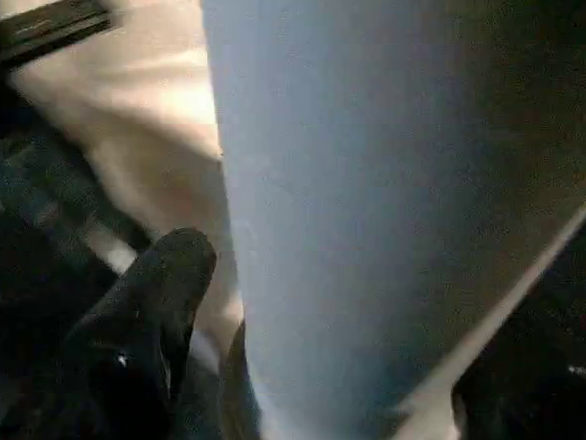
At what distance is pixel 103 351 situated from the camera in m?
0.065

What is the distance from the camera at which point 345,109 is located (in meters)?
0.041

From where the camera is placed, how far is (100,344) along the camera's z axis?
0.216 ft

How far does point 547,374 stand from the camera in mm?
64

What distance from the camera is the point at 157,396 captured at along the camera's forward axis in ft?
0.228

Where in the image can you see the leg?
[366,179]

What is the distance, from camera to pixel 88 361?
0.064m

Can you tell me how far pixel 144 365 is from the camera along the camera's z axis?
67 millimetres
